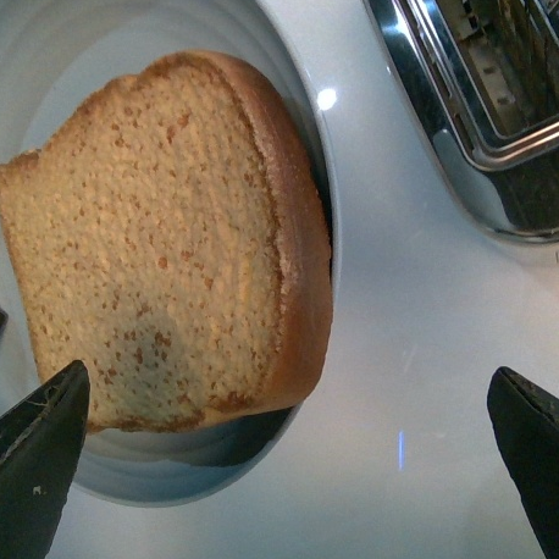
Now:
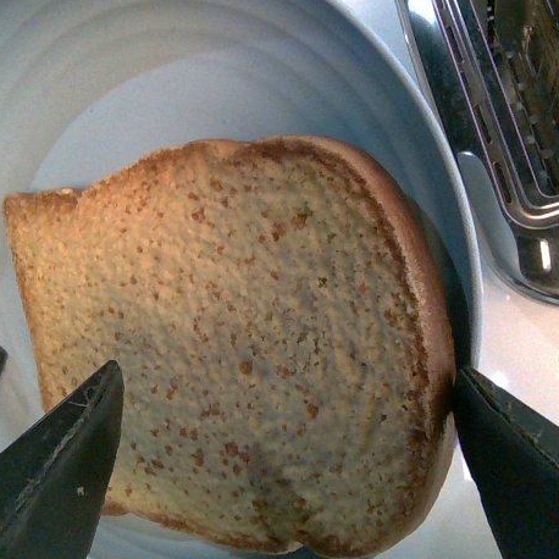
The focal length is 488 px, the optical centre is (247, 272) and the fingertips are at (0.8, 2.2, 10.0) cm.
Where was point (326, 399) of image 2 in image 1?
[216, 268]
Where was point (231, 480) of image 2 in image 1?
[161, 367]
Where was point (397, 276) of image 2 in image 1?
[249, 141]
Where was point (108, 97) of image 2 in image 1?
[65, 73]
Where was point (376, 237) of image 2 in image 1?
[233, 114]
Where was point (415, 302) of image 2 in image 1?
[263, 159]
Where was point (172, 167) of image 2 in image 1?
[99, 107]
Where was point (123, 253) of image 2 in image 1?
[73, 191]
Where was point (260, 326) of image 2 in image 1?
[167, 221]
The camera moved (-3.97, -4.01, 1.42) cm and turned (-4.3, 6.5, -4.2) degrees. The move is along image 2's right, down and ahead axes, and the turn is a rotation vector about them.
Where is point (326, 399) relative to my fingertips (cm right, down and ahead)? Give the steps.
Match in image 1: (216, 268)
Lens distortion: small
With the camera's turn undone = (216, 268) rotated by (4.3, -6.5, 4.2) degrees = (161, 227)
Parallax in y = 227 − 399 = -172 px
Pixels from centre = 227 − 272 = -45 px
Depth = (focal length × move down − pixels from centre × move ahead) / parallax = (488 × (-4.01) − (-45) × 1.42) / (-172) = (-1956.88 − (-63.9)) / (-172) = -1892.98 / (-172) = 11.0 cm
Right of the camera = (x − centre x) × depth / focal length = (326 − 247) × 11.0 / 488 = 1.8 cm
Down from the camera = (y − centre y) × depth / focal length = (399 − 272) × 11.0 / 488 = 2.9 cm
Offset = (right, down, depth) − fingertips = (1.8, 2.9, 11.0) − (0.8, 2.2, 10.0) = (1.0, 0.7, 1.0) cm
Between the fingers? maybe
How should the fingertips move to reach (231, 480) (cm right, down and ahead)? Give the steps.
Match in image 1: (161, 367)
Lens distortion: small
With the camera's turn undone = (161, 367) rotated by (4.3, -6.5, 4.2) degrees = (98, 323)
Parallax in y = 323 − 480 = -157 px
Pixels from centre = 323 − 272 = 51 px
Depth = (focal length × move down − pixels from centre × move ahead) / parallax = (488 × (-4.01) − 51 × 1.42) / (-157) = (-1956.88 − 72.42) / (-157) = -2029.3 / (-157) = 12.9 cm
Right of the camera = (x − centre x) × depth / focal length = (231 − 247) × 12.9 / 488 = -0.4 cm
Down from the camera = (y − centre y) × depth / focal length = (480 − 272) × 12.9 / 488 = 5.5 cm
Offset = (right, down, depth) − fingertips = (-0.4, 5.5, 12.9) − (0.8, 2.2, 10.0) = (-1.2, 3.3, 2.9) cm
Between the fingers? no
